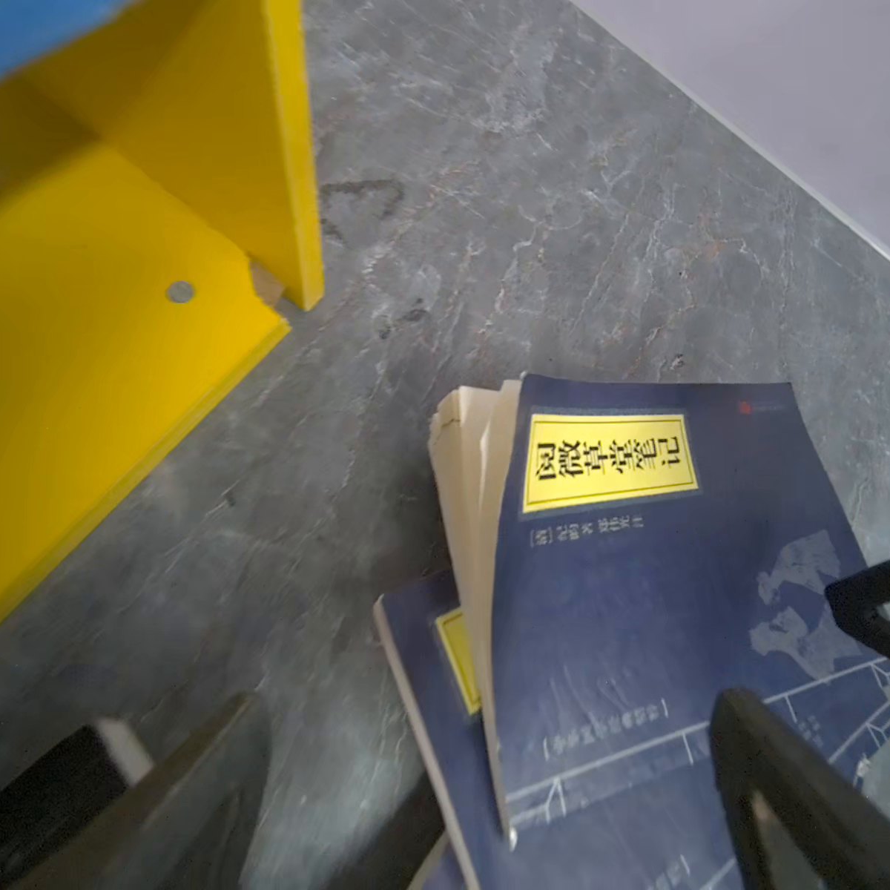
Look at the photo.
Q: If the navy book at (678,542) were pushed sideways toward the image's middle, would it go left or right?
A: left
Q: If the navy book gets towed away from the middle of the image, which side goes first, left or right?
A: right
